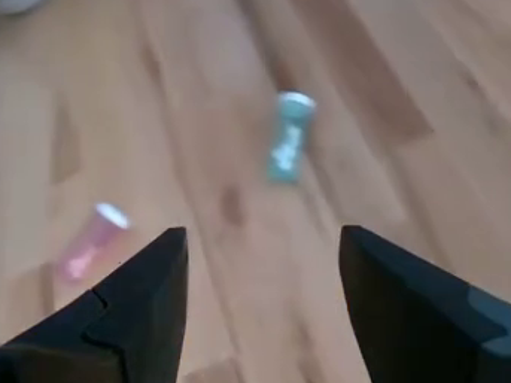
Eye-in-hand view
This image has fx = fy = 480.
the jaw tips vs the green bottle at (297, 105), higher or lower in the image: Lower.
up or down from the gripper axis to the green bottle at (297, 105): Down.
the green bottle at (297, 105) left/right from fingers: 42 mm to the right.
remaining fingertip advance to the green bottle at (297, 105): 253 mm.
